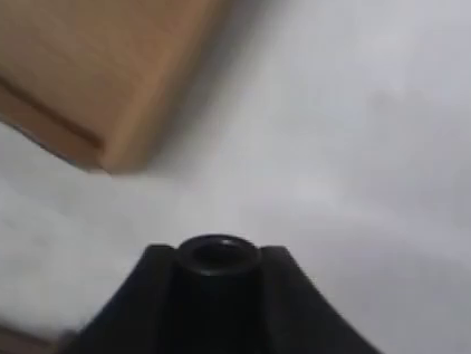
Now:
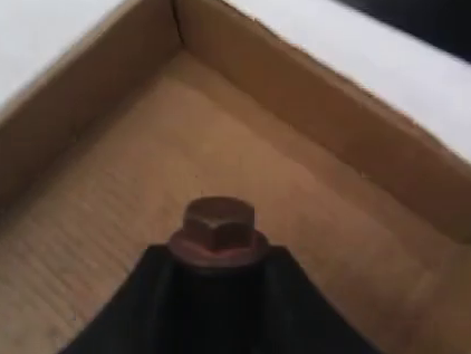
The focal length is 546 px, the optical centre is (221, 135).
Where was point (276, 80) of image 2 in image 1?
out of view
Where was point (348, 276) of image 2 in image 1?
out of view
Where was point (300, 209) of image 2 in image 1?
out of view
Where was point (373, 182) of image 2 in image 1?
out of view
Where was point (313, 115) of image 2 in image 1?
out of view
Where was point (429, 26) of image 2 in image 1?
out of view
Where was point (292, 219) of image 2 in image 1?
out of view
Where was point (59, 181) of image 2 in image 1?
out of view
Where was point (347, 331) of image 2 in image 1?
on the gripper
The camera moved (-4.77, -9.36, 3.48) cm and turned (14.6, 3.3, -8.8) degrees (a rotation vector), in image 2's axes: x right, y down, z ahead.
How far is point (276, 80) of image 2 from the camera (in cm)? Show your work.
In image 1: out of view, so can't triangulate
Depth ≈ 19.8 cm
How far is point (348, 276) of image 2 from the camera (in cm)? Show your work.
In image 1: out of view, so can't triangulate
Depth ≈ 19.4 cm
